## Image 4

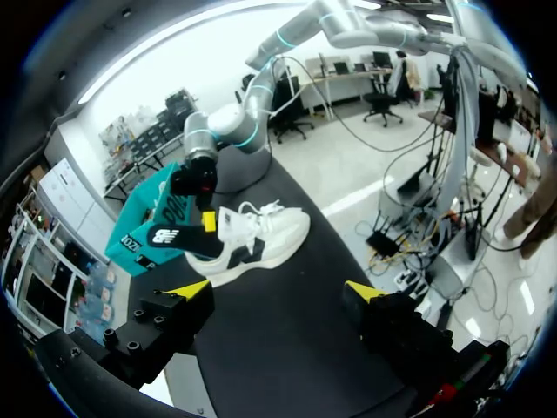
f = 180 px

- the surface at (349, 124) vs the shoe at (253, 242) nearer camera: The shoe at (253, 242).
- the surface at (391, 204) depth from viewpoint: 0.93 m.
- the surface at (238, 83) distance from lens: 2.49 m.
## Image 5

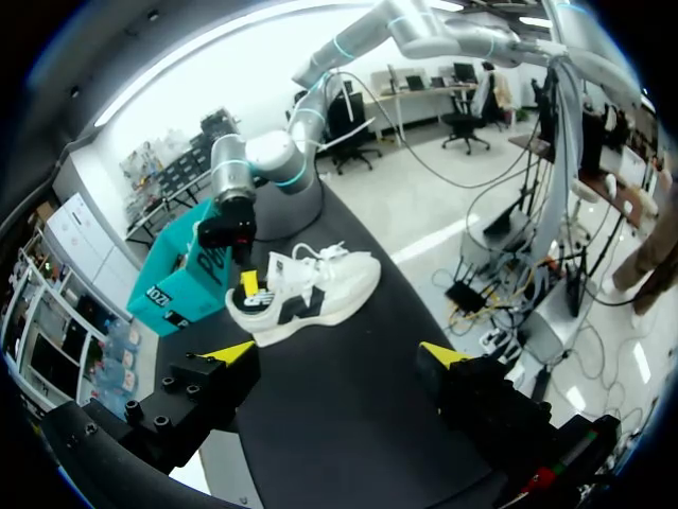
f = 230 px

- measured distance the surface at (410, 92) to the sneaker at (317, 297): 3.34 m.
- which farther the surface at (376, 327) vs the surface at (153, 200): The surface at (153, 200).
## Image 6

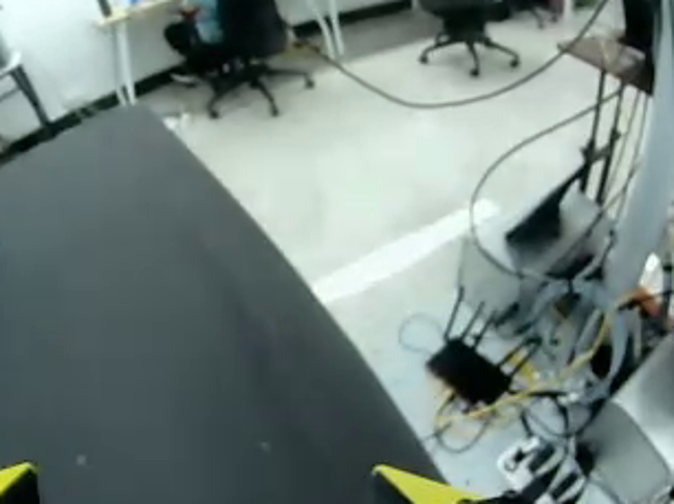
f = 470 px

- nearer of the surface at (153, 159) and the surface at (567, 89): The surface at (153, 159).
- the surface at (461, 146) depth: 2.12 m.
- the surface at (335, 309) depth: 1.38 m.
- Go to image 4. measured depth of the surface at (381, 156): 1.78 m.
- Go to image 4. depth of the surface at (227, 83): 2.42 m.
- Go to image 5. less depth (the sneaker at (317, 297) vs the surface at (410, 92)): The sneaker at (317, 297).
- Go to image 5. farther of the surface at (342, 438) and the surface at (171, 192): The surface at (171, 192).
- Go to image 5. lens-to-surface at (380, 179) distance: 2.30 m.
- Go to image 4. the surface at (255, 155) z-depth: 0.81 m.
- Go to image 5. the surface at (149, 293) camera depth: 0.39 m.
